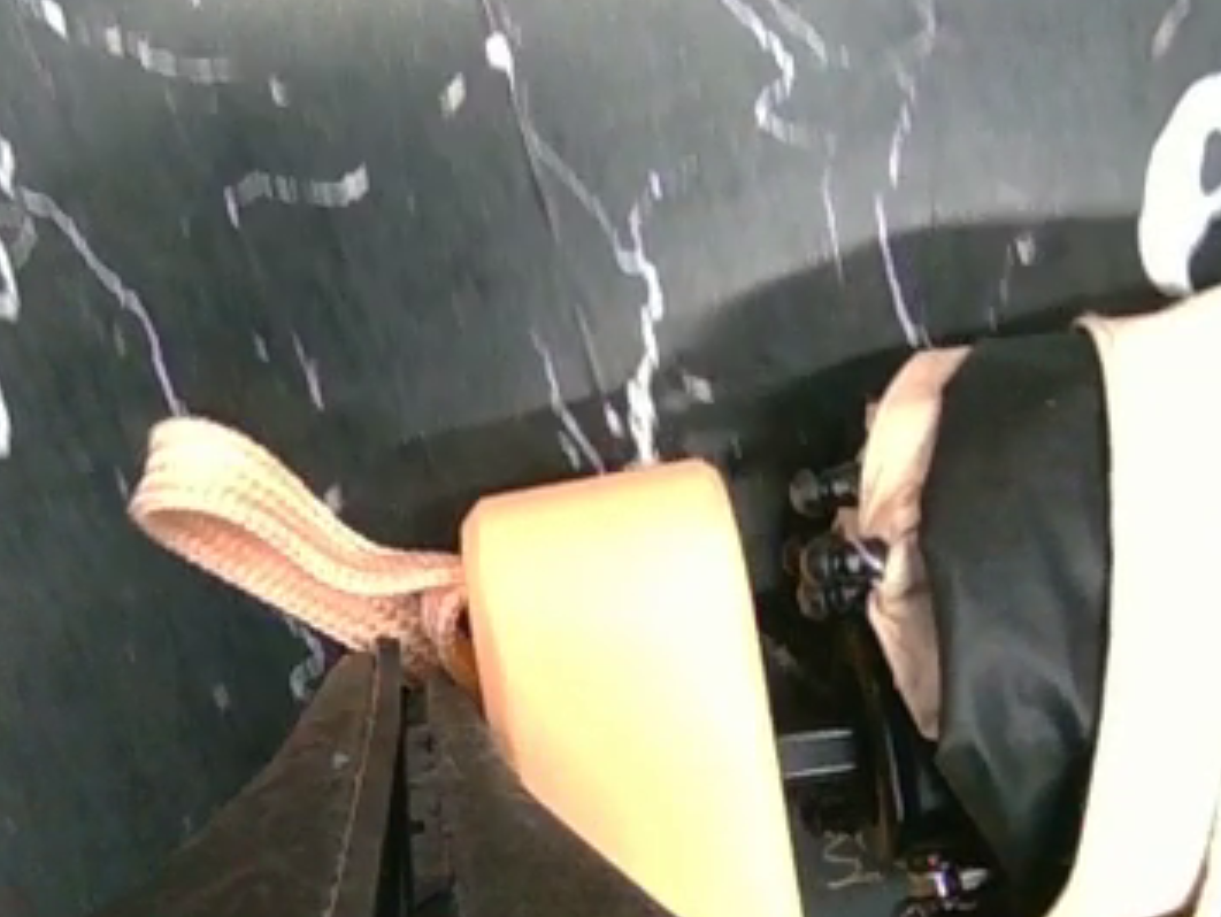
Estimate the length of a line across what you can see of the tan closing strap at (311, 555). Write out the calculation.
Actual size: about 1.1 cm
Edge pixels: (280, 612), (333, 516)
Apparent size = sqrt((333 - 280)^2 + (612 - 516)^2) = 110 px
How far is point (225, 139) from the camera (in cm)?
13.5
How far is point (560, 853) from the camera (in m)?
0.095
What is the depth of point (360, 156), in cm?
13.6
